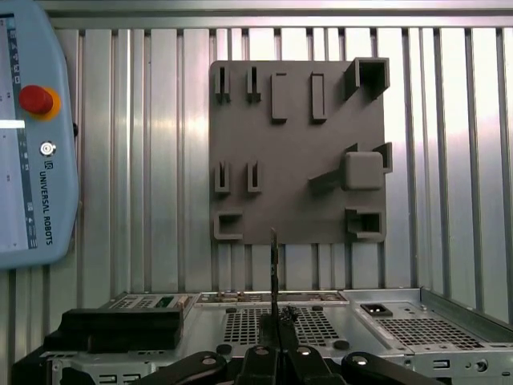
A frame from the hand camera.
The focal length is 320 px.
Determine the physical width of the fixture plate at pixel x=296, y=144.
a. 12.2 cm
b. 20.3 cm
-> b
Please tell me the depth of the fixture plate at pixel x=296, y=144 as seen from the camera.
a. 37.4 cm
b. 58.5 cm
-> a
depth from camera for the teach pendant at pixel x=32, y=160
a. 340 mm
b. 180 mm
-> a
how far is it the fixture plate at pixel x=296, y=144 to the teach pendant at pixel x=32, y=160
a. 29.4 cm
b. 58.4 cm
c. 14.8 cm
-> a
